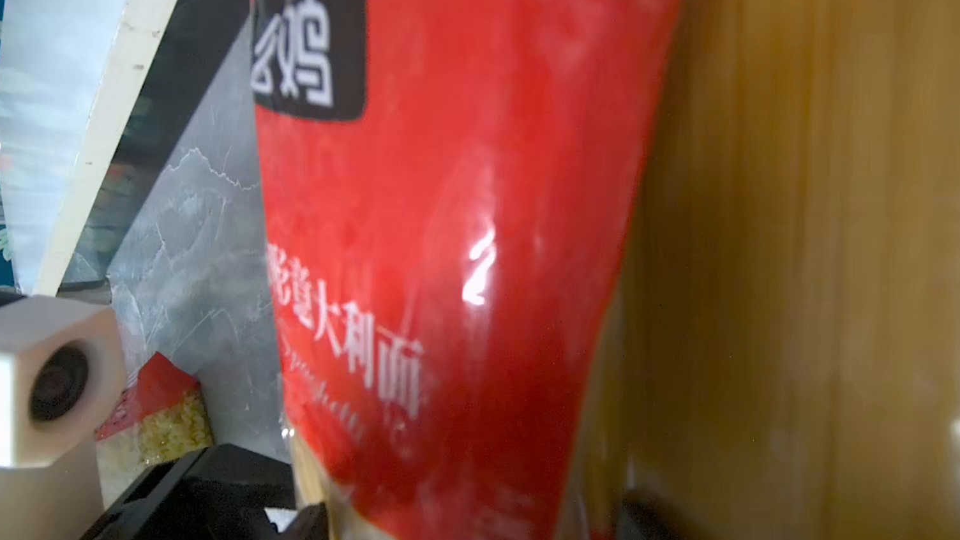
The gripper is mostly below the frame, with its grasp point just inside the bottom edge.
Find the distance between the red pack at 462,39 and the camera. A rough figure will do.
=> Roughly 2 in from the viewpoint.
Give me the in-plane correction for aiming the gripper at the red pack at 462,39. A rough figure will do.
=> Move 0 in left and 3 in up.
